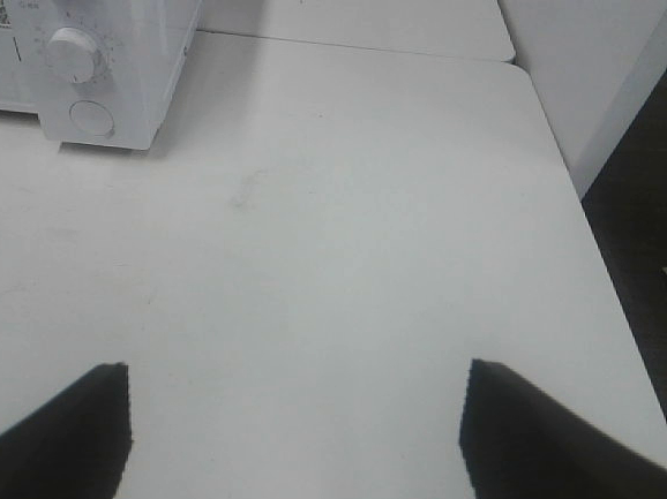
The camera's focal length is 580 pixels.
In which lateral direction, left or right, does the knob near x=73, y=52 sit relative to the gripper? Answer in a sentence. To reach the knob near x=73, y=52, the hand has to go left.
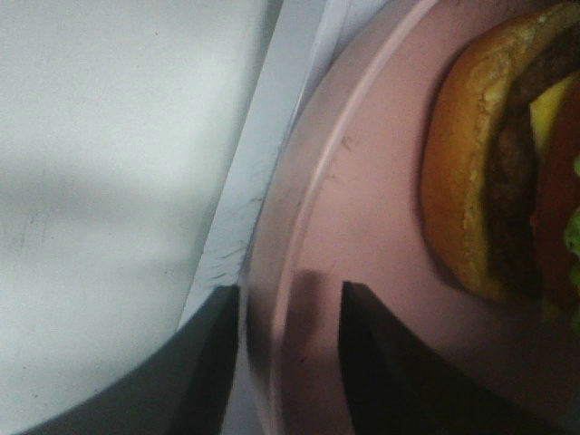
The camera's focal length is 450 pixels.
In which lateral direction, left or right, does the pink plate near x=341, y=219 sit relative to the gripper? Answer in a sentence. To reach the pink plate near x=341, y=219, the hand has to go right.
